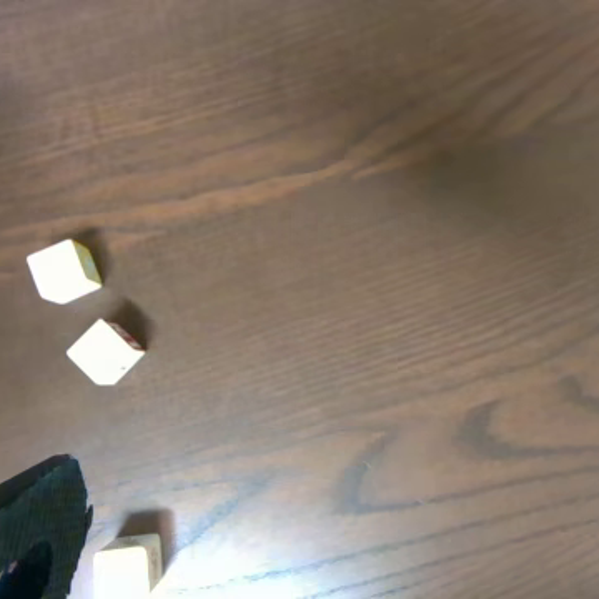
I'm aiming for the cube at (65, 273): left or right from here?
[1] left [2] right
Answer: 1
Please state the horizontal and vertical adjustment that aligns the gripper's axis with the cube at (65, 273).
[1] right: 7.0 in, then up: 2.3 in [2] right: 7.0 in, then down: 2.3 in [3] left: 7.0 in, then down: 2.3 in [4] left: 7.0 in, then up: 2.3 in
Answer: 3
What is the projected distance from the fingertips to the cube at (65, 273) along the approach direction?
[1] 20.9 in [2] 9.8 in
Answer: 2
